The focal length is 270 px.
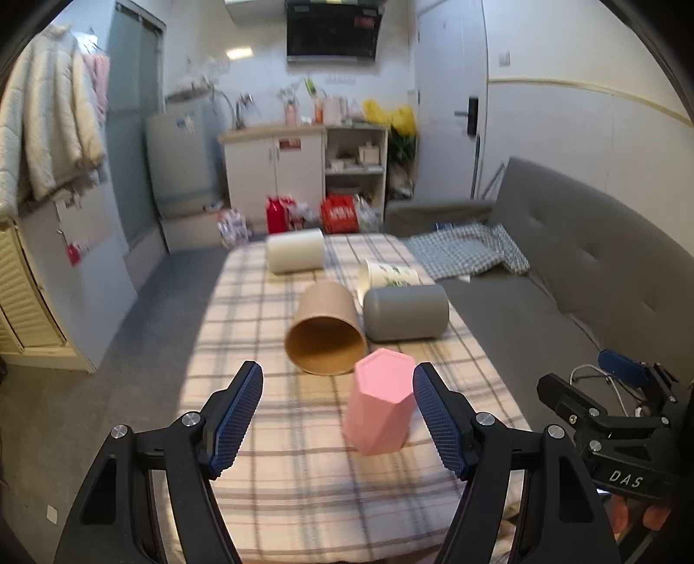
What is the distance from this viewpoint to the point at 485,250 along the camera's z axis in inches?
35.58

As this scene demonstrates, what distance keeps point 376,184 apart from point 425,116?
2.386 ft

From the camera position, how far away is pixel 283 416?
258 millimetres

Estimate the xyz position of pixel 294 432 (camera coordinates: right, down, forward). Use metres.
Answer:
(-0.043, 0.137, 0.243)

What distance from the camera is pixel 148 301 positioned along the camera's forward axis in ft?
4.19

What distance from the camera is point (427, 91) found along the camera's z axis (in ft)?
5.06

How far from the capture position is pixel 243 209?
1.83 meters

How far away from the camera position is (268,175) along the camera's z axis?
5.663ft

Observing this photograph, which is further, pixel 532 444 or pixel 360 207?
pixel 360 207

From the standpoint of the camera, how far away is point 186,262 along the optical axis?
1.65 meters

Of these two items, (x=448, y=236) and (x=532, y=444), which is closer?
(x=532, y=444)

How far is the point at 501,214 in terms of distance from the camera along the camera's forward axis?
100.8 cm

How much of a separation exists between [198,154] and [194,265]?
30.20 inches

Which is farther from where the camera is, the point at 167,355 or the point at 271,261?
the point at 167,355

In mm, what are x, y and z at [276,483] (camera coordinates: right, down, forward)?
(-56, 171, 196)

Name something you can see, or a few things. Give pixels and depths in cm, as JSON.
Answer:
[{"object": "white cup", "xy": [297, 256], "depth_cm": 46.6}, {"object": "printed cup", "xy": [388, 276], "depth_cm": 37.6}, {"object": "plaid desk", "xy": [269, 330], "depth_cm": 36.8}, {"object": "brown cup", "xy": [325, 334], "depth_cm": 35.8}, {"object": "pink cup", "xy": [379, 408], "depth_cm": 18.0}, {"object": "grey cup", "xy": [405, 315], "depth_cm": 31.6}]

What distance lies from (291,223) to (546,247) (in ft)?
4.87

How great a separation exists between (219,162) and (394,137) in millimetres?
1372
